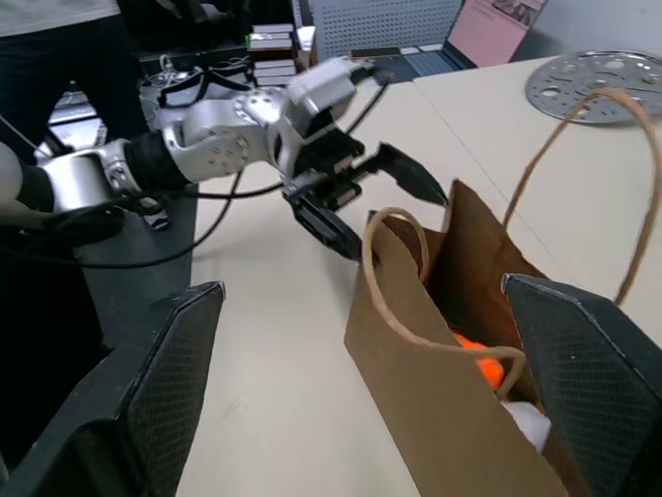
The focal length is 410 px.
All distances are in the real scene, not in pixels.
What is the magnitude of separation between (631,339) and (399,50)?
1227 mm

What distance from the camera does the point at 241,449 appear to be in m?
0.32

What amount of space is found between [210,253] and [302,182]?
0.19 meters

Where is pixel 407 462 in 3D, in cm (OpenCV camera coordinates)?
(6.0, 15.6, 29.7)

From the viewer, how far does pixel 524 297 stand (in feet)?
0.31

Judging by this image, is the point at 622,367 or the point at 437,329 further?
the point at 437,329

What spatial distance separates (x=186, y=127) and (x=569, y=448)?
0.34 meters

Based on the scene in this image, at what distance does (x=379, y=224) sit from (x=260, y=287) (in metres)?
0.20

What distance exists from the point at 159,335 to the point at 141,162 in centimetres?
32.8

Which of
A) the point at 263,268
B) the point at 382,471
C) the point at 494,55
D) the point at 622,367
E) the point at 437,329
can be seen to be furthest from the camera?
the point at 494,55

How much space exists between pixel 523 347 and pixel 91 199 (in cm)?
36.2

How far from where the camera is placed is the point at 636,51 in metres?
0.64

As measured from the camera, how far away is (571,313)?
77 millimetres

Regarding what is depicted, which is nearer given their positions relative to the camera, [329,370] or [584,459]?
[584,459]

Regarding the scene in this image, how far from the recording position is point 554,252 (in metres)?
0.43

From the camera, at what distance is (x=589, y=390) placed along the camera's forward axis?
7.1 cm

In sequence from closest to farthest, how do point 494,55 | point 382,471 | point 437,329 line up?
point 437,329 → point 382,471 → point 494,55

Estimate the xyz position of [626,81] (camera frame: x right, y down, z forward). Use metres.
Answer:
(0.461, -0.257, 0.619)

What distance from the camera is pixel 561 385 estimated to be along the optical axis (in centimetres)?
8.0

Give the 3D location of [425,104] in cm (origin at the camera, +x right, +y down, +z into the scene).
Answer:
(16.1, -23.2, 65.5)

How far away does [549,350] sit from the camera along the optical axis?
85 mm

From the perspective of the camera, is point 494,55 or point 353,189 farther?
point 494,55

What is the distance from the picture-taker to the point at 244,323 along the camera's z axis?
1.299ft
